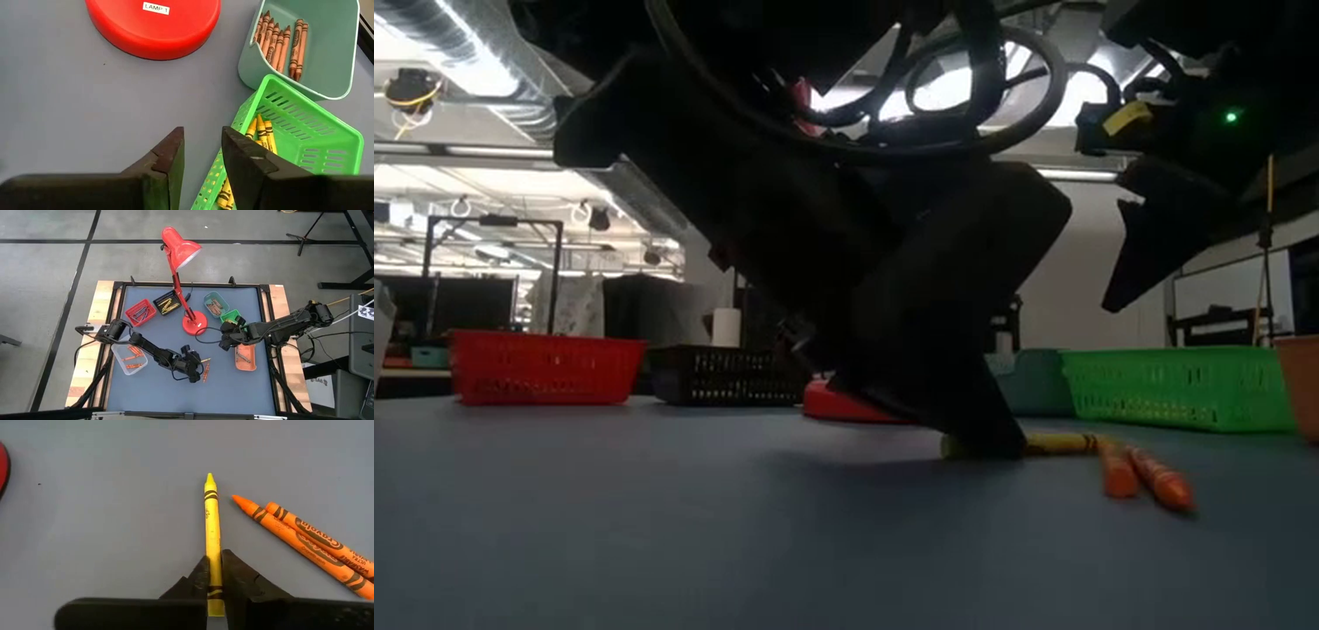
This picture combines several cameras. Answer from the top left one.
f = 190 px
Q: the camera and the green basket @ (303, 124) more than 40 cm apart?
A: No.
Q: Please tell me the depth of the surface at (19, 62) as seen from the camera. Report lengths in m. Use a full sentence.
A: The camera sees the surface at (19, 62) at a depth of 0.172 m.
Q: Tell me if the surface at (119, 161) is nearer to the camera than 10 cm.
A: No.
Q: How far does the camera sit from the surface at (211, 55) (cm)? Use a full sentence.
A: The surface at (211, 55) sits 22.1 cm from the camera.
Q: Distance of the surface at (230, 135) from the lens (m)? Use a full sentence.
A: The surface at (230, 135) appears at a camera distance of 0.093 m.
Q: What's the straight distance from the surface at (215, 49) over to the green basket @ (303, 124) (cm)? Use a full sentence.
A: Going straight from the surface at (215, 49) to the green basket @ (303, 124) covers 12.6 cm.
